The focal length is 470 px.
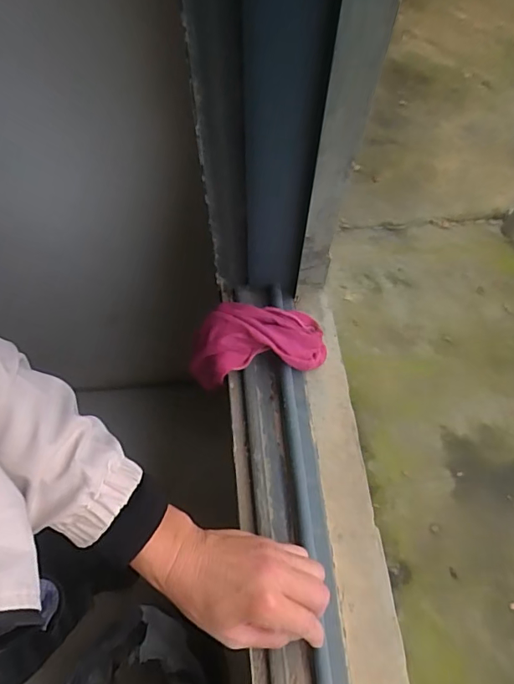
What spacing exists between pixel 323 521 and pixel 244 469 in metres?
0.09

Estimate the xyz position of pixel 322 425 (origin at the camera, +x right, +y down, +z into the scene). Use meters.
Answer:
(0.073, 0.092, 0.523)

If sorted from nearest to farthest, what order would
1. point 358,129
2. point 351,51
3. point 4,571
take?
point 4,571
point 351,51
point 358,129

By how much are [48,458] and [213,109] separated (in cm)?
27.0

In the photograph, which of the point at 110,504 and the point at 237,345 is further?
the point at 237,345

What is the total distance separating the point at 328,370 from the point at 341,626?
25.6cm

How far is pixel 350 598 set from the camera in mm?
446

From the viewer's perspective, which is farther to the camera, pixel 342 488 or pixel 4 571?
pixel 342 488

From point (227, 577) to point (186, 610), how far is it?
0.05 m

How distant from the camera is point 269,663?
1.329ft

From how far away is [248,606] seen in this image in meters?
0.35

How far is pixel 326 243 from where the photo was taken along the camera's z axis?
51.3 cm

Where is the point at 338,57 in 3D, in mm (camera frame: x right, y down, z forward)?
(61, -213, 353)

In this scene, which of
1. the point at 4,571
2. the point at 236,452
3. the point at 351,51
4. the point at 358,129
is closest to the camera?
the point at 4,571

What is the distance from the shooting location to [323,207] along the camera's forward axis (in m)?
0.47

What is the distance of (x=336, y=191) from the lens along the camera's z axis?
457 mm

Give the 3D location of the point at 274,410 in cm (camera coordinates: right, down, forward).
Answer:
(1.8, 7.4, 50.8)

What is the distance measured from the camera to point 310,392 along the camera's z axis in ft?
1.73

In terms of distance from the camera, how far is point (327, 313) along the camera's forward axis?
574 millimetres

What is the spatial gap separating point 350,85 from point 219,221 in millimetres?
157

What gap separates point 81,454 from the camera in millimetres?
359

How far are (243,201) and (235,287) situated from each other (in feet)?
0.42
